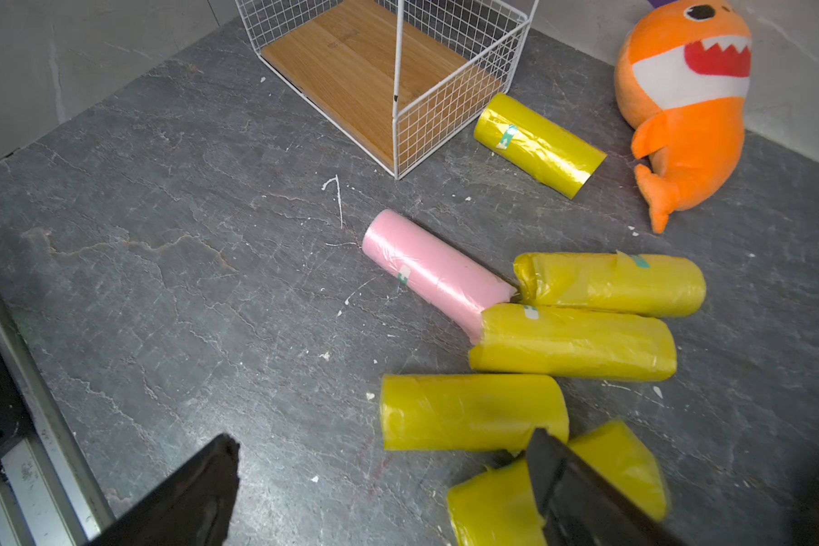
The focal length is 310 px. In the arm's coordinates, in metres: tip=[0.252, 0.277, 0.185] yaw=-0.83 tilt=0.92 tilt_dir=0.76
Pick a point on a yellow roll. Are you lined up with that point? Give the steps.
Yellow roll: pixel (494, 511)
Going straight down, the gripper lands at: (397, 441)
Offset right in the picture: about 0.063 m
Offset up in the picture: about -0.037 m
Picture right, in the arm's axes = (cos(yaw), sin(yaw)) = (cos(-0.83), sin(-0.83)) = (0.675, -0.738)
Picture up, in the arm's axes = (-sin(yaw), cos(yaw)) = (0.738, 0.675)
Move = offset right * picture right + offset up * picture up = 0.063 * (0.675, -0.738) + (-0.037) * (0.738, 0.675) = (0.015, -0.071) m
Target = tip + move = (0.252, 0.277) + (0.015, -0.071) = (0.267, 0.206) m
Distance to move = sqrt(0.015^2 + (-0.071)^2) = 0.073 m
Lined up (within 0.02 m)? 0.073 >= 0.02, so no
